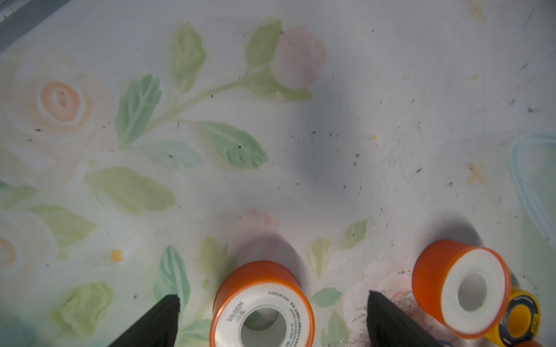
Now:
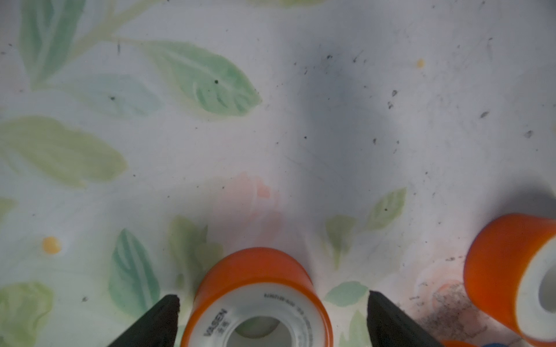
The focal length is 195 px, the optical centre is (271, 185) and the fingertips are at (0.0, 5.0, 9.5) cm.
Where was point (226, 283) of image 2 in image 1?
[242, 283]
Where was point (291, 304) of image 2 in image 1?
[286, 300]
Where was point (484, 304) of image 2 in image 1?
[427, 308]
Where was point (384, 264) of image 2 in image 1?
[353, 275]
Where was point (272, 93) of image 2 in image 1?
[276, 154]
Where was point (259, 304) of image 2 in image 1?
[265, 298]
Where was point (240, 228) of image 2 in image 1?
[251, 246]
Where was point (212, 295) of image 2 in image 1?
[233, 292]
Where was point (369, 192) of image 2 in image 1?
[341, 222]
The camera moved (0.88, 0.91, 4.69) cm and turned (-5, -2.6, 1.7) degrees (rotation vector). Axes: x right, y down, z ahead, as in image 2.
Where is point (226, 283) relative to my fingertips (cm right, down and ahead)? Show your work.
Match in image 1: (242, 283)
Lens distortion: small
Without the rotation = (242, 283) rotated by (5, 2.6, -1.7) degrees = (254, 263)
Parallax in x = 254 - 226 = 28 px
Pixels from centre = 254 - 271 = -17 px
Depth = (focal length * move right - pixels from centre * move ahead) / parallax = (195 * 0.88 - (-17) * 4.69) / 28 = (171.6 - (-79.73)) / 28 = 251.33 / 28 = 9.0 cm
Right of the camera: about -2.1 cm
Down from the camera: about 4.2 cm
From the fingertips = (right, down, depth) - fingertips = (-2.1, 4.2, 9.0) - (0.0, 5.0, 9.5) = (-2.1, -0.8, -0.5) cm
Between the fingers? maybe
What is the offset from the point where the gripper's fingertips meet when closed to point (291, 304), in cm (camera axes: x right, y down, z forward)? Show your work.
Match in image 1: (286, 300)
Lens distortion: small, but non-square pixels can throw off triangulation
Depth: about 8.9 cm
Right of the camera: about 0.9 cm
Down from the camera: about 5.1 cm
From the fingertips = (right, down, depth) - fingertips = (0.9, 5.1, 8.9) - (0.0, 5.0, 9.5) = (0.9, 0.1, -0.6) cm
Between the fingers? yes
